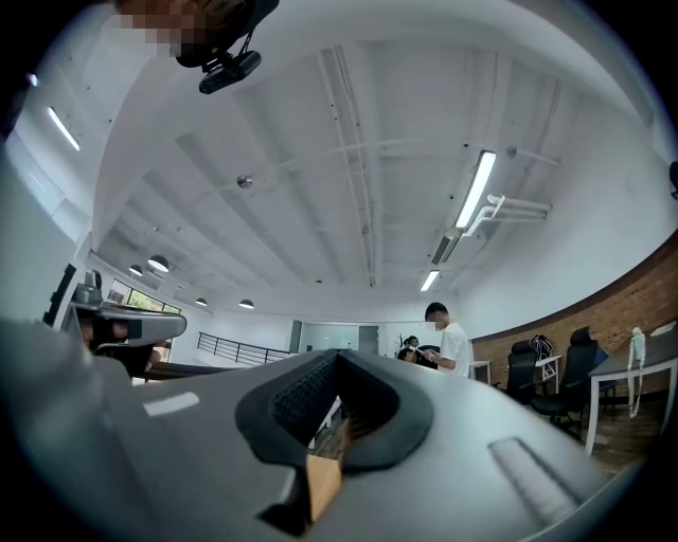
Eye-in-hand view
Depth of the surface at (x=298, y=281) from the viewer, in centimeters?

Approximately 544.5 centimeters

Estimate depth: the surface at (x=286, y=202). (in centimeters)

Approximately 249.6 centimeters

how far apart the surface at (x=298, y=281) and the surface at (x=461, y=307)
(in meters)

Approximately 5.287 meters

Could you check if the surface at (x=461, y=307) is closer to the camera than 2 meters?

No

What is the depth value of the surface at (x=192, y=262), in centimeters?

Approximately 400.4 centimeters

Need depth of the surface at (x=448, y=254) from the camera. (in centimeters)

Approximately 236.9 centimeters

